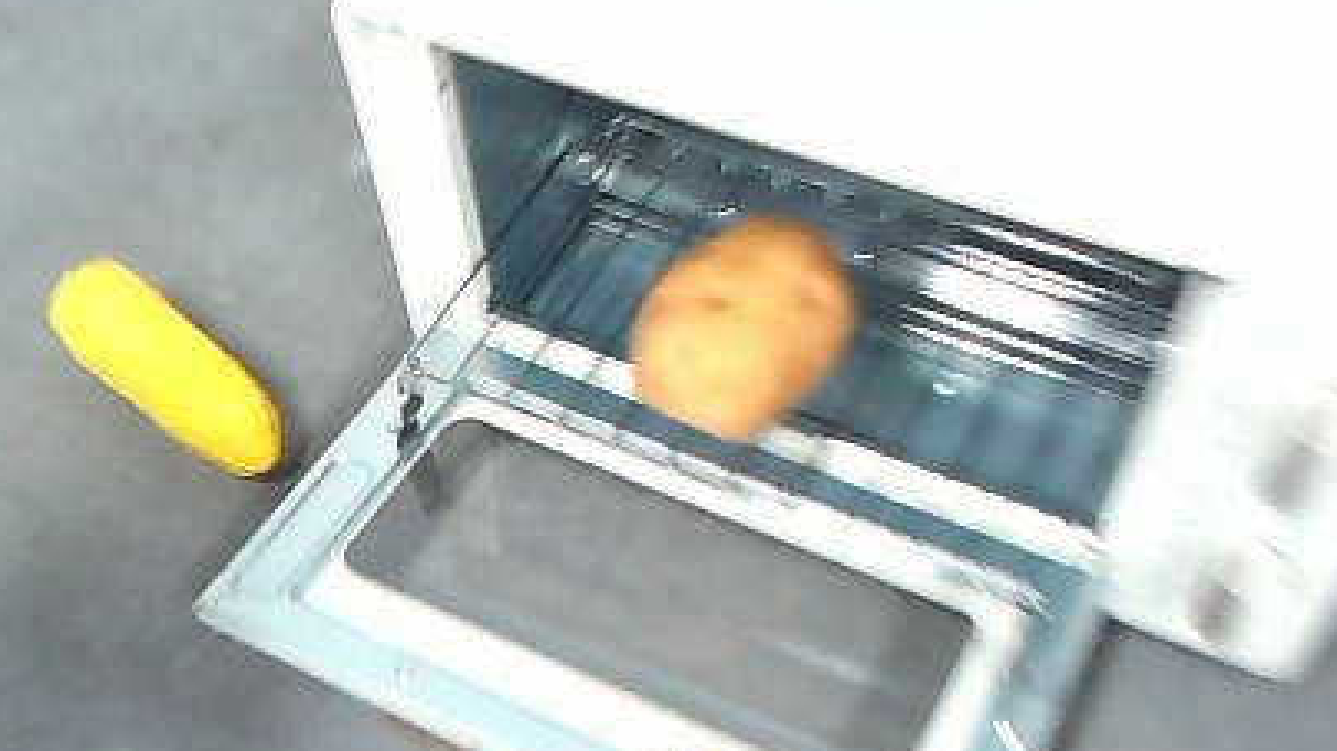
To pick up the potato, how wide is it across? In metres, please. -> 0.079m
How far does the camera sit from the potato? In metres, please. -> 0.482m
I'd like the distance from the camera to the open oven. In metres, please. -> 0.454m
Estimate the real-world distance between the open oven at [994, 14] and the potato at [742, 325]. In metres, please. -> 0.120m
